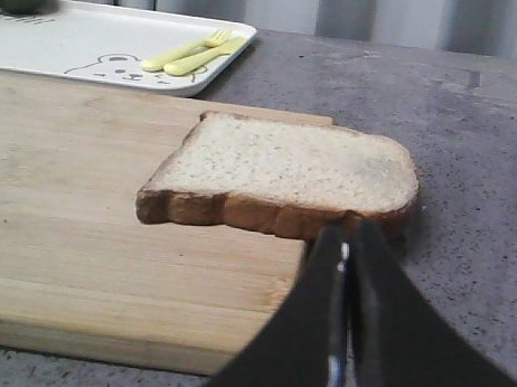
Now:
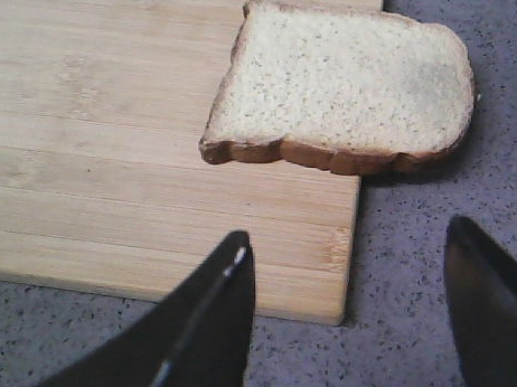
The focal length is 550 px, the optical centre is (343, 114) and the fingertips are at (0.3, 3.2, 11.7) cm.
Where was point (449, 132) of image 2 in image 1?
[396, 201]
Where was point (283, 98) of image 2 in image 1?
[232, 169]
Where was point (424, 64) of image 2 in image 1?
[370, 158]
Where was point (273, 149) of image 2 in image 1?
[216, 206]
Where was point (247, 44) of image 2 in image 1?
[201, 134]
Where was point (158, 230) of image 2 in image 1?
[70, 271]
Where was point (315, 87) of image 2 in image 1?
[264, 164]
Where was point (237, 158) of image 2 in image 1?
[175, 218]
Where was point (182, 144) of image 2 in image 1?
[116, 208]
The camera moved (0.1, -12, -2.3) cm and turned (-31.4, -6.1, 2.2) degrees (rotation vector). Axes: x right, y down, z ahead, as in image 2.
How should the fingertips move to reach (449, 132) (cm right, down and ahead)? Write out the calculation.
Match in image 1: (396, 201)
Lens distortion: small
Corrected for the turn = (396, 201) rotated by (31.4, 6.1, -2.2) degrees = (461, -118)
Parallax in y = -118 - 132 = -250 px
Pixels from centre = -118 - 114 = -232 px
Depth = (focal length × move down - pixels from centre × move ahead) / parallax = (550 × (-12) - (-232) × (-2.3)) / (-250) = (-6600 - 533.6) / (-250) = -7133.6 / (-250) = 28.5 cm
Right of the camera = (x - centre x) × depth / focal length = (449 - 343) × 28.5 / 550 = 5.5 cm
Down from the camera = (y - centre y) × depth / focal length = (132 - 114) × 28.5 / 550 = 0.9 cm
Offset = (right, down, depth) - fingertips = (5.5, 0.9, 28.5) - (0.3, 3.2, 11.7) = (5.2, -2.3, 16.8) cm
Would the fingertips close on that exact spot? no
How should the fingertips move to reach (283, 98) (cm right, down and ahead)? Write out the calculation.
Match in image 1: (232, 169)
Lens distortion: small
Corrected for the turn = (232, 169) rotated by (31.4, 6.1, -2.2) degrees = (281, -145)
Parallax in y = -145 - 98 = -243 px
Pixels from centre = -145 - 114 = -259 px
Depth = (focal length × move down - pixels from centre × move ahead) / parallax = (550 × (-12) - (-259) × (-2.3)) / (-243) = (-6600 - 595.7) / (-243) = -7195.7 / (-243) = 29.6 cm
Right of the camera = (x - centre x) × depth / focal length = (283 - 343) × 29.6 / 550 = -3.2 cm
Down from the camera = (y - centre y) × depth / focal length = (98 - 114) × 29.6 / 550 = -0.9 cm
Offset = (right, down, depth) - fingertips = (-3.2, -0.9, 29.6) - (0.3, 3.2, 11.7) = (-3.5, -4.1, 17.9) cm
Would the fingertips close on that exact spot? no
